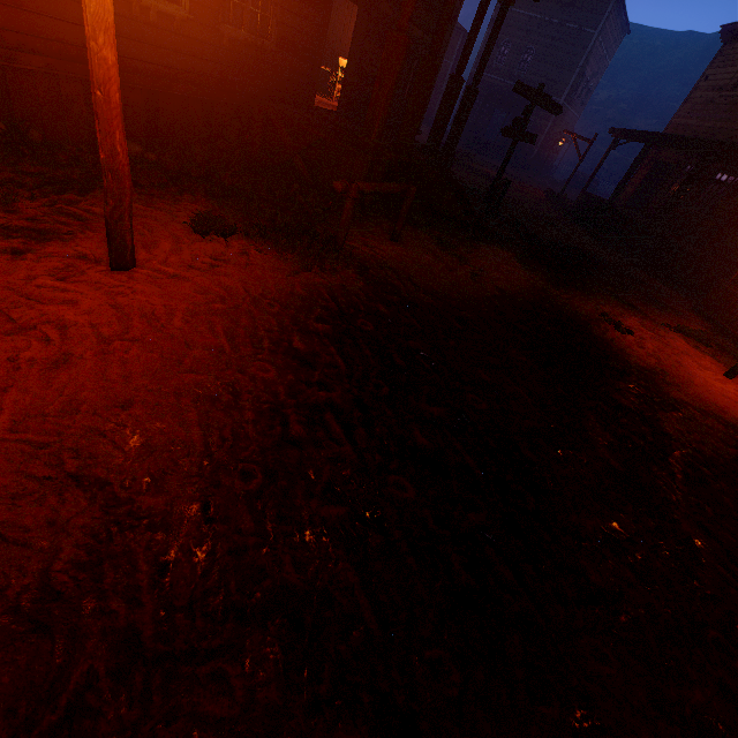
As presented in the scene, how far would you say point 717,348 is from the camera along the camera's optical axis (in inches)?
299

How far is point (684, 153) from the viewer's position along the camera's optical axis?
1569cm

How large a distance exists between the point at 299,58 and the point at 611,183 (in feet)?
150

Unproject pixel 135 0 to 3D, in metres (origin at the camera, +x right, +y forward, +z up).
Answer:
(-3.04, 4.80, 4.80)

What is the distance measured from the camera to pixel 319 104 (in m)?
10.8

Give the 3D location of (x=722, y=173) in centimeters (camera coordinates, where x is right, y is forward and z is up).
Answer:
(1307, 1364, 723)

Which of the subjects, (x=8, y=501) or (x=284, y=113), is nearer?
(x=8, y=501)

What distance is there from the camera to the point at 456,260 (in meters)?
6.70

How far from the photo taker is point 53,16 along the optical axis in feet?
14.0

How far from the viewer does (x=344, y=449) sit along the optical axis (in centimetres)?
258

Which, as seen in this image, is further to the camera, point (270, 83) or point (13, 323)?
point (270, 83)

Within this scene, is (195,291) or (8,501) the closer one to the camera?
(8,501)

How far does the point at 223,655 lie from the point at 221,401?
4.85 ft

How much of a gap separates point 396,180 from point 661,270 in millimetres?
10560

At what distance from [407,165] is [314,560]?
8511 millimetres

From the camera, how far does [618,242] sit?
14352mm

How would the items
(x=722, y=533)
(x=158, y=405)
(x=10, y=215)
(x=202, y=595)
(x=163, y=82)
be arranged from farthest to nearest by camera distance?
(x=163, y=82) → (x=10, y=215) → (x=722, y=533) → (x=158, y=405) → (x=202, y=595)

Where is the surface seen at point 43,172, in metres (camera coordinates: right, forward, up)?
(-3.86, 4.37, 2.33)

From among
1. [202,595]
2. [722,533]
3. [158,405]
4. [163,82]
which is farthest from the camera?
[163,82]

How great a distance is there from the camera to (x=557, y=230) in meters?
12.9

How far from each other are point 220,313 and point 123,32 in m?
4.69

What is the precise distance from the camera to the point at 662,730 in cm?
186

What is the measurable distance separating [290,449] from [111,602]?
45.5 inches
